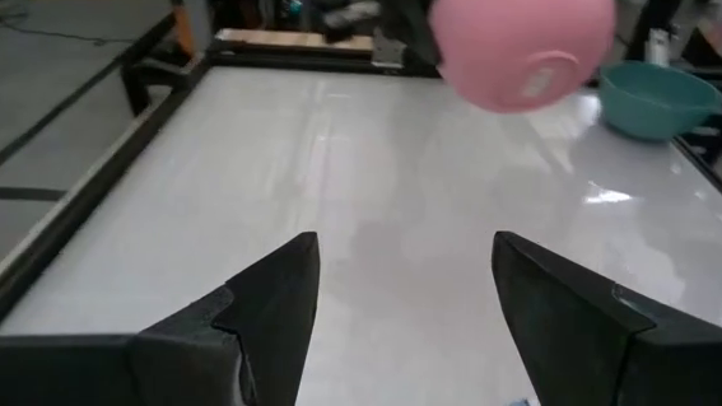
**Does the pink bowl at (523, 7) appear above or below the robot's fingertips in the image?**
The pink bowl at (523, 7) appears above the robot's fingertips in the image.

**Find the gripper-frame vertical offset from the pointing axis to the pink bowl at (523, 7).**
You'd move 2.8 inches up.

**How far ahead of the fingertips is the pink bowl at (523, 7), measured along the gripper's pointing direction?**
Roughly 8.1 inches ahead of the tips.

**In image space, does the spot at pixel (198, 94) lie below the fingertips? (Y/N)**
N.

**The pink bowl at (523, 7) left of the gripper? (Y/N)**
N

